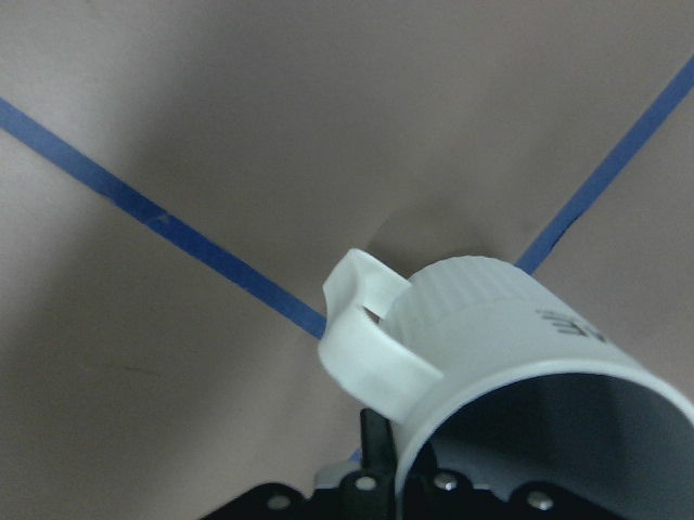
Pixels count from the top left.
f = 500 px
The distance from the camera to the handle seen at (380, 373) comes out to 13.3 centimetres.
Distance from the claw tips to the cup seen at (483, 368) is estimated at 5.1 centimetres.
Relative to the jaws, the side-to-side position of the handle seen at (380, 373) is 0.4 centimetres left.
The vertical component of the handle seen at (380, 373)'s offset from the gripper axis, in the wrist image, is 3.1 centimetres up.
